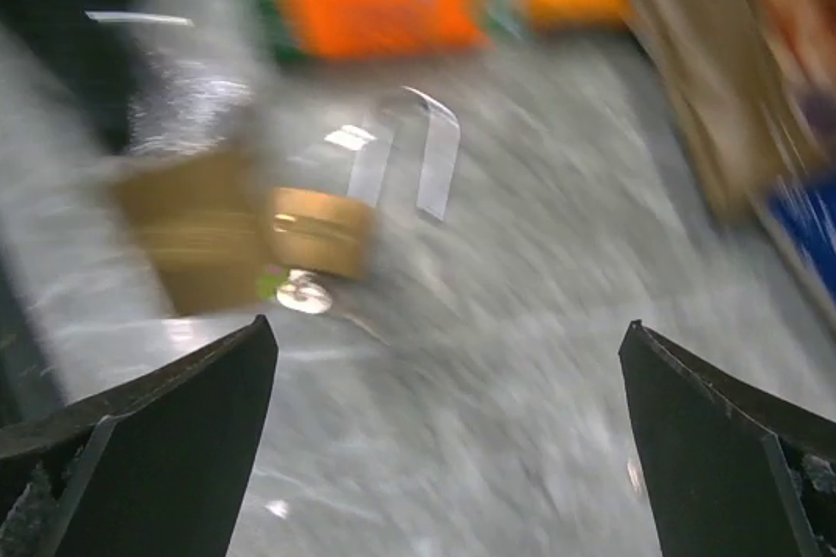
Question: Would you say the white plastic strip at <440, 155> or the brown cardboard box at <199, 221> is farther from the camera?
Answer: white plastic strip

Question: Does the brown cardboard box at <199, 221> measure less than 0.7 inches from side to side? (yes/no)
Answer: no

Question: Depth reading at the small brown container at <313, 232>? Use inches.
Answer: 14

